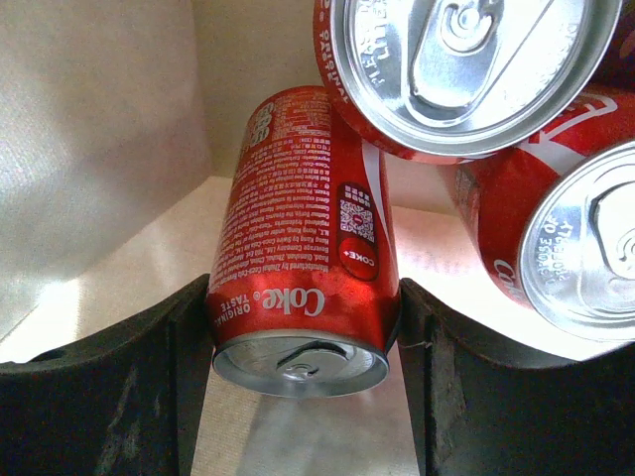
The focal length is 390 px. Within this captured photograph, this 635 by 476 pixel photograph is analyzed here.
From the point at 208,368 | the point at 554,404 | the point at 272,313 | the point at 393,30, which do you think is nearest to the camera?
the point at 554,404

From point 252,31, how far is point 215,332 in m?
0.132

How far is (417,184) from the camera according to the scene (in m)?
0.198

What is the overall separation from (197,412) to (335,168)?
0.081m

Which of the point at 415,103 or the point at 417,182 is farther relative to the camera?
the point at 417,182

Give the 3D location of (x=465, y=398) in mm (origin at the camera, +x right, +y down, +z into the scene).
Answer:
(28, 33, 77)

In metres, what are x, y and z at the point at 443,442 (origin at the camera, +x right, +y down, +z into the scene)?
(0.028, 0.048, 0.090)

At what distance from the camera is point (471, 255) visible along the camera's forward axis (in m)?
0.210

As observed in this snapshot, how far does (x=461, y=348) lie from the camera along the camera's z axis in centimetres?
8.0

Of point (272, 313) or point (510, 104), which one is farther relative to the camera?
point (272, 313)

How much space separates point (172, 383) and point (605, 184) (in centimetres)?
10.6

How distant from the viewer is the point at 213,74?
0.178 metres

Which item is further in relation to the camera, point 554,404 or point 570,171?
point 570,171

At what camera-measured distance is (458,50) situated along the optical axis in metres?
0.074

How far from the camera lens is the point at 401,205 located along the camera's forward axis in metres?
0.205

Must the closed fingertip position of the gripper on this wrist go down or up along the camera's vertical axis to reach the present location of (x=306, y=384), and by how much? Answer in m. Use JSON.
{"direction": "down", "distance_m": 0.030}

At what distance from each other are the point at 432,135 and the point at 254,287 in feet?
0.188

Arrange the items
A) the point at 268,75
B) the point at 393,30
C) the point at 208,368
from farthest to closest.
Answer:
the point at 268,75 → the point at 208,368 → the point at 393,30

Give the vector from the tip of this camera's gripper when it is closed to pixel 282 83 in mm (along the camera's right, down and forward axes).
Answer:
(-17, -87, 31)

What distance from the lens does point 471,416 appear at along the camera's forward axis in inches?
2.91

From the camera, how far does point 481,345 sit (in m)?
0.081

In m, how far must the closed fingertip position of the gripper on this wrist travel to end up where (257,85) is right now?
0.097

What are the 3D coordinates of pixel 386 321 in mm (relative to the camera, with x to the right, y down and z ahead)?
(17, 24, 109)

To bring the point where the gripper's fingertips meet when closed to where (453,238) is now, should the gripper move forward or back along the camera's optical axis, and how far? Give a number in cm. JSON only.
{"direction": "forward", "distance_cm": 5.7}

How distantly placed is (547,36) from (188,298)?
0.106 m

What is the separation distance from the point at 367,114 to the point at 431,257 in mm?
142

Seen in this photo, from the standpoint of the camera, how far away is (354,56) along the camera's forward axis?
0.256 feet
